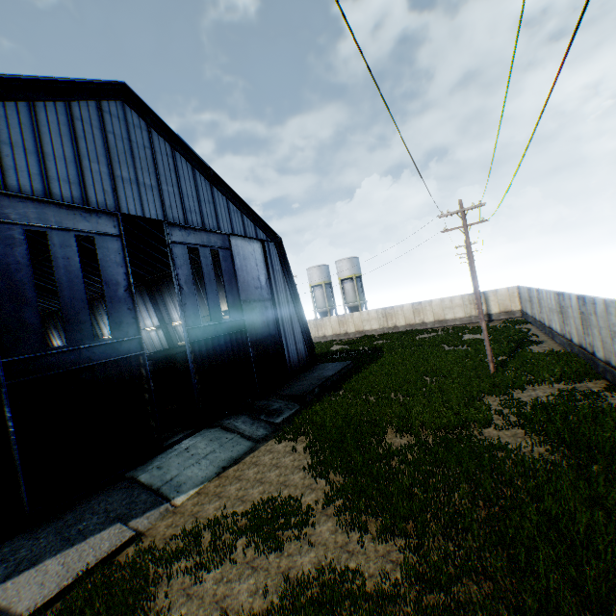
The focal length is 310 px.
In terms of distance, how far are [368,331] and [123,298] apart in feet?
118

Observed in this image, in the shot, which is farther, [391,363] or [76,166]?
[391,363]

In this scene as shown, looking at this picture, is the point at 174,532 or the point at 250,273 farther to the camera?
the point at 250,273

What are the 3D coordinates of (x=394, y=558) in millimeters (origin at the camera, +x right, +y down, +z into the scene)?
(1847, 5377, 6605)

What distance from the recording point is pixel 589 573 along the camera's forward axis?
205 inches

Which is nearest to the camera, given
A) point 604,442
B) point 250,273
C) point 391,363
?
point 604,442

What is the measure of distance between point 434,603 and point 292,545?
343cm

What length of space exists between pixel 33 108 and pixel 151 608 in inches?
633

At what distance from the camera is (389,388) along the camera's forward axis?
706 inches

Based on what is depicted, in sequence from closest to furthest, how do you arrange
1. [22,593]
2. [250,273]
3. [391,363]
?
[22,593] → [250,273] → [391,363]

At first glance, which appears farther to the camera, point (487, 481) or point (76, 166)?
point (76, 166)

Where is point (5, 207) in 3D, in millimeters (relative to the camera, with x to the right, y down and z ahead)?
(-9913, -3294, 10086)

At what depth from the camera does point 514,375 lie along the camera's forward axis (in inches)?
627

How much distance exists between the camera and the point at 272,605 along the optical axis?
19.3 ft

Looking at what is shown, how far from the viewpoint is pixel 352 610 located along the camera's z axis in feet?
18.6

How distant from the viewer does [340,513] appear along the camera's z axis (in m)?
8.23

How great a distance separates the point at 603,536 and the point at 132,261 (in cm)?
3335

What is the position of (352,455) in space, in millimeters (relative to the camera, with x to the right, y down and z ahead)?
(1583, 5224, 10891)

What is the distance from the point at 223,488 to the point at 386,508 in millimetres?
5878

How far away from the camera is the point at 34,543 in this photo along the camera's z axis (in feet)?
27.8

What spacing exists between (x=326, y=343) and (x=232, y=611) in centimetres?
3788

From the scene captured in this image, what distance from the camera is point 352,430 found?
13023 millimetres

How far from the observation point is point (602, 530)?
587 centimetres
